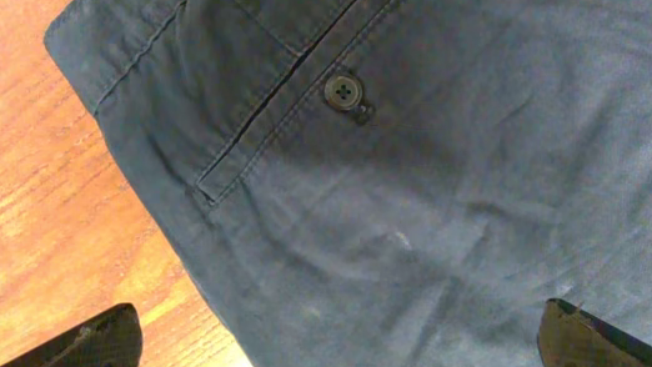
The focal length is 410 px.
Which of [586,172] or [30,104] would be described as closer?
[586,172]

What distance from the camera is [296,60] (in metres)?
0.167

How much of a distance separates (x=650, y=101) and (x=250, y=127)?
154 millimetres

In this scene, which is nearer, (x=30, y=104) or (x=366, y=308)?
(x=366, y=308)

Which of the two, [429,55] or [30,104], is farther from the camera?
[30,104]

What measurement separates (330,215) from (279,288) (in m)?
0.039

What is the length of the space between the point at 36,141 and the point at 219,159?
9.6 centimetres

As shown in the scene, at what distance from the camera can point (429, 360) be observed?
6.46 inches

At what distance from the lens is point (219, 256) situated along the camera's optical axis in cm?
17.7

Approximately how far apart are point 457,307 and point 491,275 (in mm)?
19

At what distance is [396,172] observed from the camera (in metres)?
0.164

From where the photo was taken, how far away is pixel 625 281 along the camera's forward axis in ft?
0.496

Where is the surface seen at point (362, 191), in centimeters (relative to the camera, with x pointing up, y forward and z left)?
(-0.3, 16.6, -1.5)

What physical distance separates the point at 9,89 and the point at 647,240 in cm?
28.4

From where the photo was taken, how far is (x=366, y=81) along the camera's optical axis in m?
0.164

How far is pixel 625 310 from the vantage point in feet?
0.498

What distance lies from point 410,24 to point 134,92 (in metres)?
0.119

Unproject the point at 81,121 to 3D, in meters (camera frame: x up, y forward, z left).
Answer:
(0.029, 0.193, 0.115)

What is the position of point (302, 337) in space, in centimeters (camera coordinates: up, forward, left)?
(-6.5, 17.1, 1.0)

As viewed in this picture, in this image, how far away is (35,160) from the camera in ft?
0.640

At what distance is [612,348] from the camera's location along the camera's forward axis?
0.069 metres
